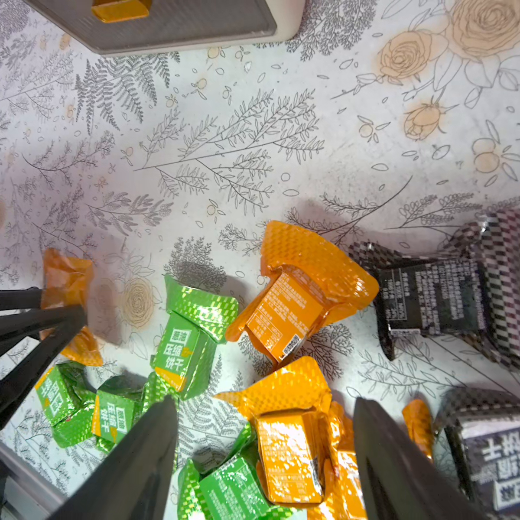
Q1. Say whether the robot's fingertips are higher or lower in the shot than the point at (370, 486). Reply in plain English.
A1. The robot's fingertips are higher in the shot.

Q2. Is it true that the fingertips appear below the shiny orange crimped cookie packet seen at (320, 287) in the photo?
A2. Yes.

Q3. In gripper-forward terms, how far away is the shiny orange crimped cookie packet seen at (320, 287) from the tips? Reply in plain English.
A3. The shiny orange crimped cookie packet seen at (320, 287): 0.079 meters.

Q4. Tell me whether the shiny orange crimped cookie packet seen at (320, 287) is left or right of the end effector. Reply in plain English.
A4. Hmm, right.

